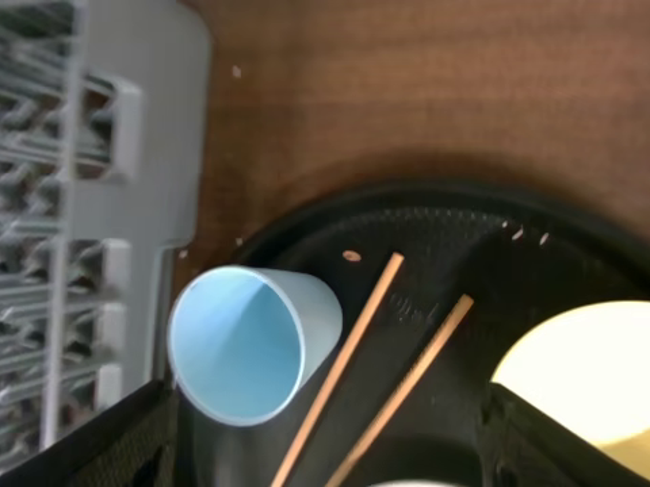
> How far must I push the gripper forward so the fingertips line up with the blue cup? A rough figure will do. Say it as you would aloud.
one hundred sixty-two millimetres
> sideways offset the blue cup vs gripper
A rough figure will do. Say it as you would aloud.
left: forty-four millimetres
